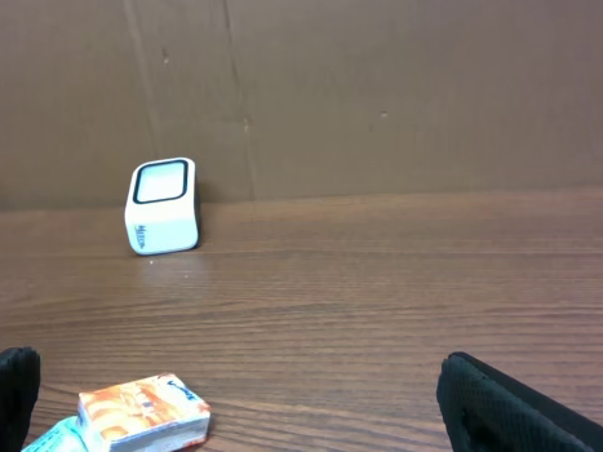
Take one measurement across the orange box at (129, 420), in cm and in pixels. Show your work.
Physical size ≈ 8.0 cm
Edges: (81, 432), (206, 403)
Apparent size = √((206 - 81)² + (432 - 403)²) = 128 px
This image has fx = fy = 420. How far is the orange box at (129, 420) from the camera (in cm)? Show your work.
Distance from the camera = focal length × physical size / apparent size = 420 × 8.0 / 128 = 26.2 cm
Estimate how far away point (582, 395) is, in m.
0.27
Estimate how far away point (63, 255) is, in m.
0.58
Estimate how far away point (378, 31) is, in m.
0.51
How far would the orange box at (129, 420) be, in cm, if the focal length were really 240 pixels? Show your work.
Distance from the camera = focal length × physical size / apparent size = 240 × 8.0 / 128 = 15.0 cm
